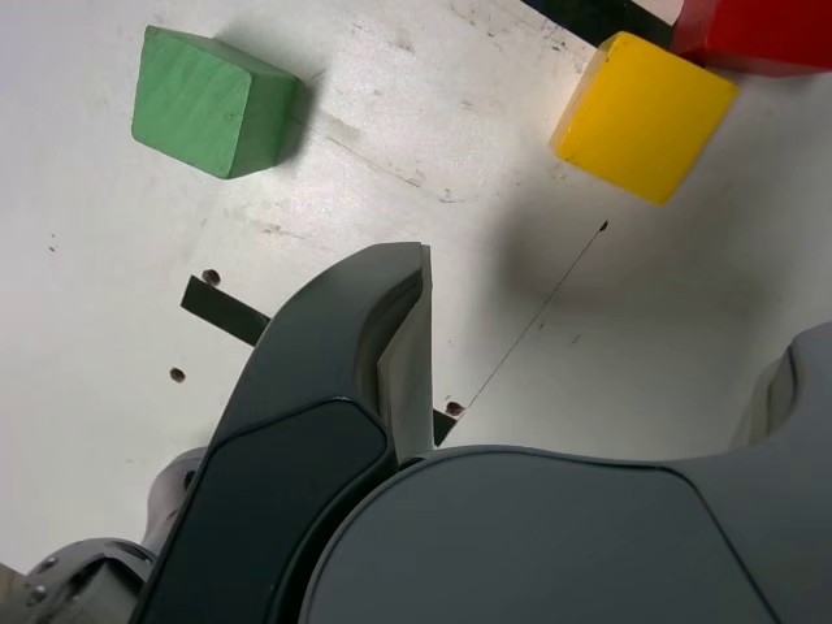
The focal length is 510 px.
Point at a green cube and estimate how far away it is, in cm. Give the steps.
Position in the image: (212, 103)
Edges: (137, 82), (286, 131)
Span in pixels = √((286 − 137)² + (131 − 82)²) = 157 px
Real span ≈ 5.7 cm
Distance from the camera = focal length × real span ÷ span in pixels = 510 × 5.7 ÷ 157 = 18.5 cm
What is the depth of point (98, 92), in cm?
22.3
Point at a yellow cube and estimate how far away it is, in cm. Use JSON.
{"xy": [644, 116], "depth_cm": 15.6}
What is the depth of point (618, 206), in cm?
20.3
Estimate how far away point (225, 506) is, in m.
0.064
